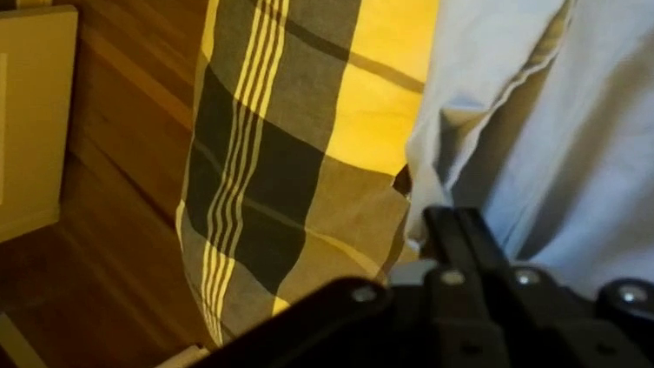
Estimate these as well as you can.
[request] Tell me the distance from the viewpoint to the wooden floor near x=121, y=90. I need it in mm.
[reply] 1935 mm
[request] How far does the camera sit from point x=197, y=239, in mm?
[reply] 617 mm
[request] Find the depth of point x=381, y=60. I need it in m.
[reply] 0.415 m
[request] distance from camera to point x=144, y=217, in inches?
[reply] 82.9 in
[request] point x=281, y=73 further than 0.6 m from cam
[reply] no
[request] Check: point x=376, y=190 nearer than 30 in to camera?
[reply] yes
